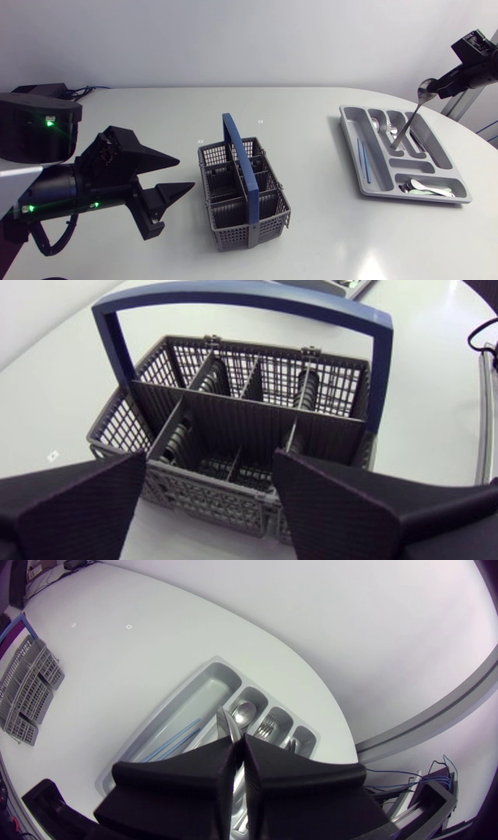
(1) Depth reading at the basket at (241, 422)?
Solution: That's 27.3 centimeters.
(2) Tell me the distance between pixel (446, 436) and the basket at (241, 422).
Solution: Close to 27.4 centimeters.
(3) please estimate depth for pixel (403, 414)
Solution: 35.6 centimeters from the camera.
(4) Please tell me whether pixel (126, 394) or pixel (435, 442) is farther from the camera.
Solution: Looks like pixel (435, 442).
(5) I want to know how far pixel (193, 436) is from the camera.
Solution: That's 29.3 centimeters.
